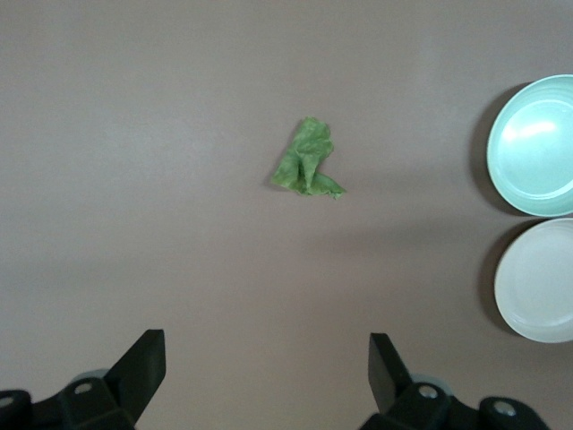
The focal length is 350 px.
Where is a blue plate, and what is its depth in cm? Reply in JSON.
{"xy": [530, 145], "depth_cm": 50.5}
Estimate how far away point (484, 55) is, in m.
0.490
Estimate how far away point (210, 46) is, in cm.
48.3
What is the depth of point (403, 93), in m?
0.497
